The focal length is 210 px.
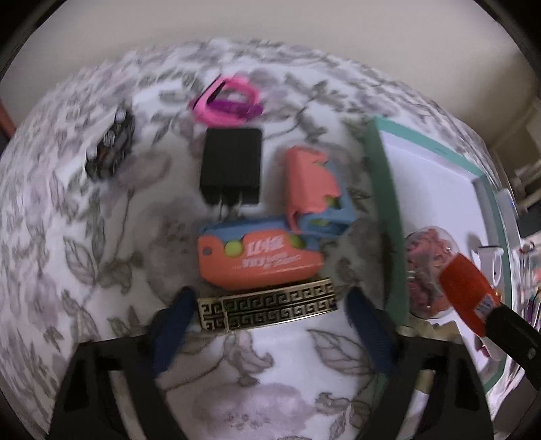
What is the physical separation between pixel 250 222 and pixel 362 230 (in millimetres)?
87

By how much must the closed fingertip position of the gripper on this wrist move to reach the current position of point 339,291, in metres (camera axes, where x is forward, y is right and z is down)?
(0.002, 0.048, 0.006)

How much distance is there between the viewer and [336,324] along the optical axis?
0.125 m

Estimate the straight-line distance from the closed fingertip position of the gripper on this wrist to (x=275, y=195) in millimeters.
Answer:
65

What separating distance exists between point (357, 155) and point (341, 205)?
0.305 feet

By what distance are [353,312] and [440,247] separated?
0.315ft

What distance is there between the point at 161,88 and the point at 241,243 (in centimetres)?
23.4

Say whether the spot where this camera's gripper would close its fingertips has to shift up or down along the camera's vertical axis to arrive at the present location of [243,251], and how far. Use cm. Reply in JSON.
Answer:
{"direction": "up", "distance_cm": 2.4}

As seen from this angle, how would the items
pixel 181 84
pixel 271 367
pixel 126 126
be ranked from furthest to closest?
pixel 181 84 → pixel 126 126 → pixel 271 367

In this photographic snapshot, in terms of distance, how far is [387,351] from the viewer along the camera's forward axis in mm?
64

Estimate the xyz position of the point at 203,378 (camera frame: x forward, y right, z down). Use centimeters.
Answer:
(10.4, -4.2, 9.4)

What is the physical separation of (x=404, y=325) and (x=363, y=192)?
11.0 cm

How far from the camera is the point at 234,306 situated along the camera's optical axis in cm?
11.1

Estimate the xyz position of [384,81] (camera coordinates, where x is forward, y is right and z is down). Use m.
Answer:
(0.249, 0.201, -0.263)

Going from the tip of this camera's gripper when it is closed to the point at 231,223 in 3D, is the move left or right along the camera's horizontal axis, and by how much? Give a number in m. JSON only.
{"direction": "left", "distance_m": 0.023}

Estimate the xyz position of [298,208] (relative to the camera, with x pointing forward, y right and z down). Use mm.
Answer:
(107, 15, -12)

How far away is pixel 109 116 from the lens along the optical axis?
6.66 inches

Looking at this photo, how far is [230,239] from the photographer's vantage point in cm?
11.7

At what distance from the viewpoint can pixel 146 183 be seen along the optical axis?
14.4 centimetres

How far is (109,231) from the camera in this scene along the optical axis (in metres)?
0.128

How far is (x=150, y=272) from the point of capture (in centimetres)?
12.3

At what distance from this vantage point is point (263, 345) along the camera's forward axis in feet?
0.382

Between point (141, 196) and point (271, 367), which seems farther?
point (141, 196)

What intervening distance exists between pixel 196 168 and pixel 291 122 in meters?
0.100

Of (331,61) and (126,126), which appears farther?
(331,61)

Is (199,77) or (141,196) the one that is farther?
(199,77)

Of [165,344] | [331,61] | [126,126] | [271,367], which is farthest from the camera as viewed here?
[331,61]
